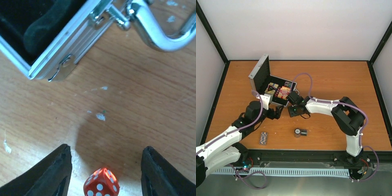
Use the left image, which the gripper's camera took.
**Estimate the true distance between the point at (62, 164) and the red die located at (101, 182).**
0.9 inches

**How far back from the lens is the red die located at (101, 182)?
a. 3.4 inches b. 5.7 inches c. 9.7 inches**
a. 3.4 inches

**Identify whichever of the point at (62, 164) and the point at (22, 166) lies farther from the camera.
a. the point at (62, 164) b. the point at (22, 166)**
b. the point at (22, 166)

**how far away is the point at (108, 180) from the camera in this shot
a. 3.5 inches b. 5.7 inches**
a. 3.5 inches

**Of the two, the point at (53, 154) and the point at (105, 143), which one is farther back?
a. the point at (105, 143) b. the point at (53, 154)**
a. the point at (105, 143)

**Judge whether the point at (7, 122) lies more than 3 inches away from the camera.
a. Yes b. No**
a. Yes

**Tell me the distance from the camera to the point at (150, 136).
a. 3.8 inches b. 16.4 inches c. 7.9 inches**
a. 3.8 inches

